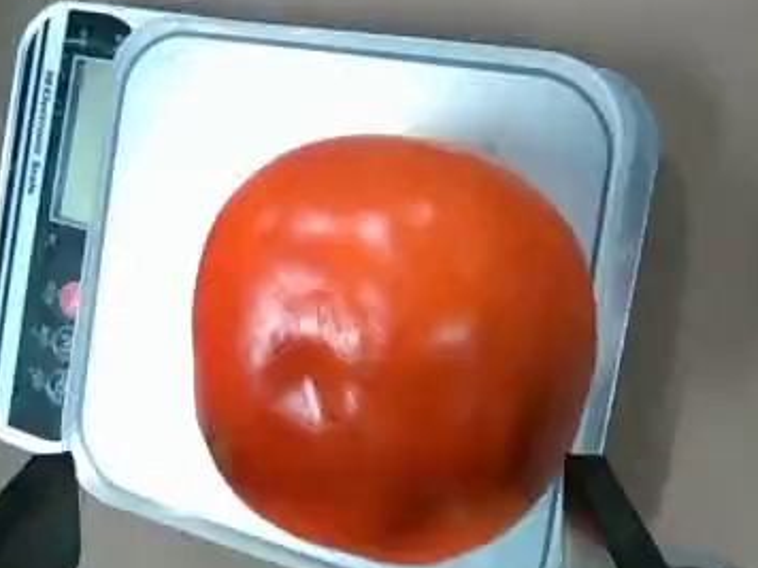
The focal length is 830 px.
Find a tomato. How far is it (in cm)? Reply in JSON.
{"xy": [394, 303], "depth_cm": 14.5}
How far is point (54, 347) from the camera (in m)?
0.261
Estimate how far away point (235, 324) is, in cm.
15.4
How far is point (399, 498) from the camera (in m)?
0.145
